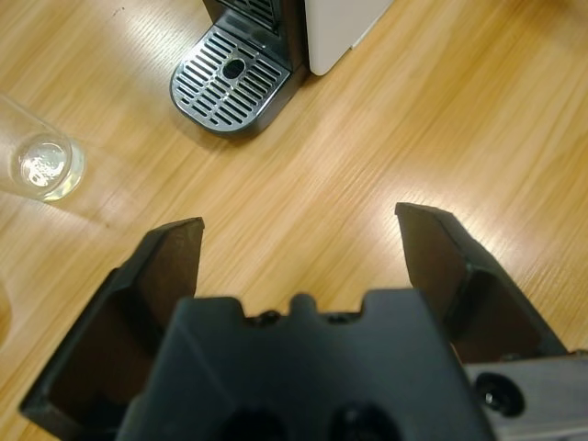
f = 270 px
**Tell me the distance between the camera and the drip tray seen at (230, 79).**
The camera is 21.3 cm from the drip tray seen at (230, 79).

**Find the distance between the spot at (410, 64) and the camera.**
It's about 22.7 cm away.

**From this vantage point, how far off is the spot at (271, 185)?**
Around 22.2 cm.

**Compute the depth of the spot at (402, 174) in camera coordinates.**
About 21.3 cm from the camera.

